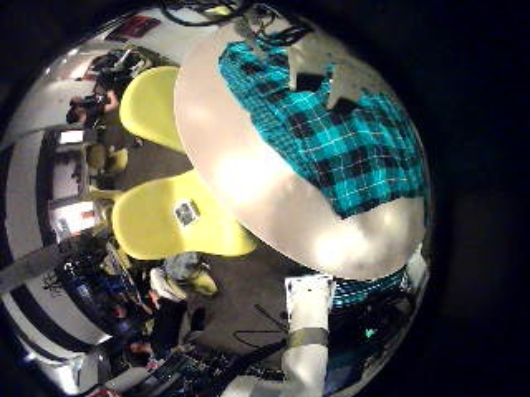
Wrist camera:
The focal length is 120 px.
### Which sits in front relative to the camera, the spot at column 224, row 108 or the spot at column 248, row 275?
the spot at column 224, row 108

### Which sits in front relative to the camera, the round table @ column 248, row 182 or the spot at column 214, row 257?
the round table @ column 248, row 182

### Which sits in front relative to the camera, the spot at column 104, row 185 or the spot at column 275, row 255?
the spot at column 275, row 255

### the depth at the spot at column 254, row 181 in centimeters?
21.9 cm

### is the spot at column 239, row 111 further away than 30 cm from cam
nope

